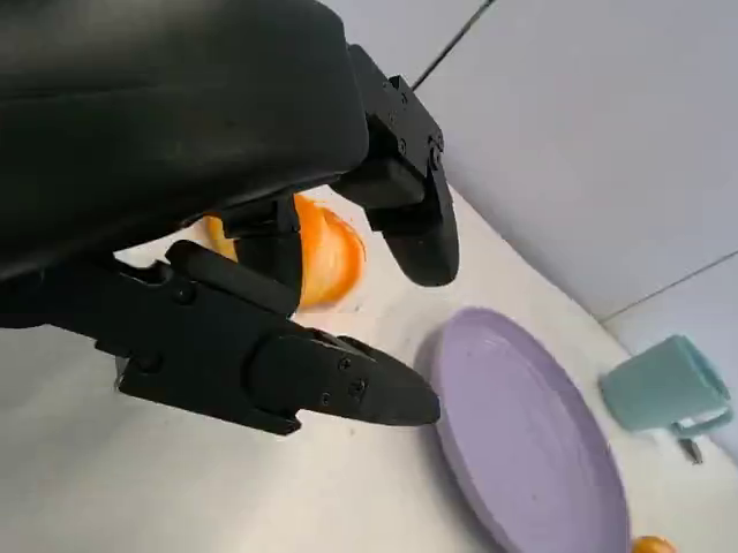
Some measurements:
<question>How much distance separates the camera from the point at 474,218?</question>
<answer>About 0.527 m.</answer>
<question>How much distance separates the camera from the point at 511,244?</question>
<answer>About 0.591 m.</answer>
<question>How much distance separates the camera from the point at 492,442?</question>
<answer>About 0.318 m.</answer>
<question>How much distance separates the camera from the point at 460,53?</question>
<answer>About 0.490 m.</answer>
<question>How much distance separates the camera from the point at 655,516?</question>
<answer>About 0.416 m.</answer>
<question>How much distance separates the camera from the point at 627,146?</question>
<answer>About 0.482 m.</answer>
